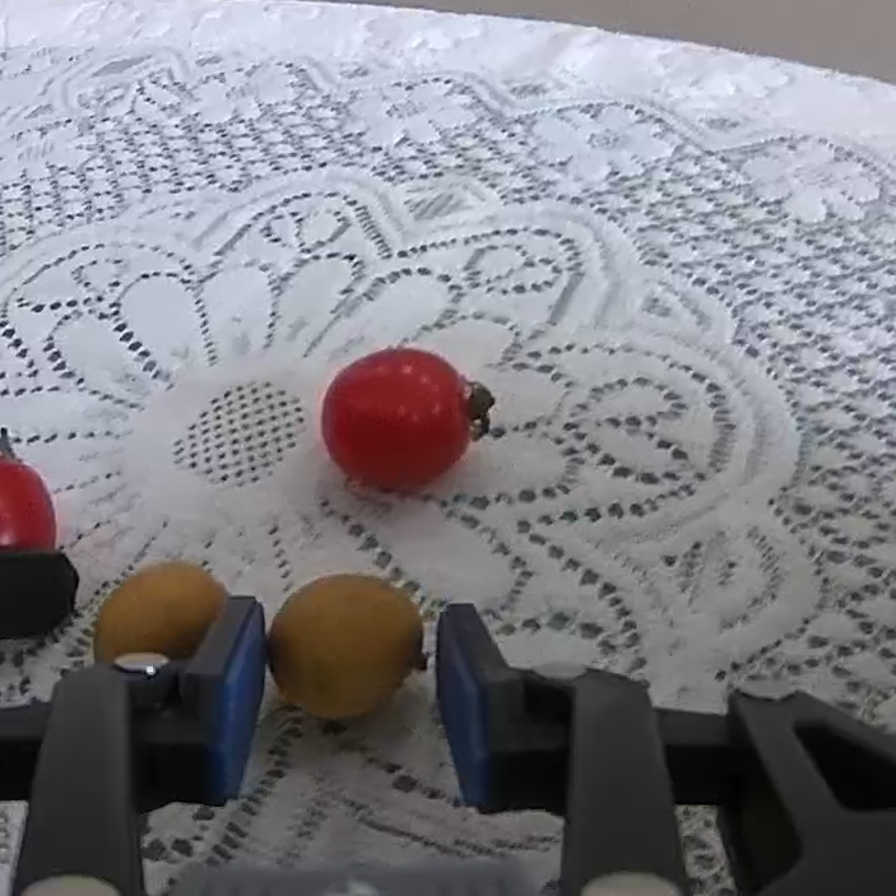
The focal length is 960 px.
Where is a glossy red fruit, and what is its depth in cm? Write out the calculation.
Pixel: (405, 412)
Edge pixels: (343, 472), (450, 364)
Span in pixels = sqrt((450 - 343)^2 + (472 - 364)^2) = 152 px
Actual span ≈ 3.2 cm
Distance = focal length * actual span / span in pixels = 960 * 3.2 / 152 = 20.2 cm
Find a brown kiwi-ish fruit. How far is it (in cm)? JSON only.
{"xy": [342, 636], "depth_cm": 14.1}
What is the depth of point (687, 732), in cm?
8.8
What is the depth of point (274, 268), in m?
0.284
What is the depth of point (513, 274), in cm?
26.9
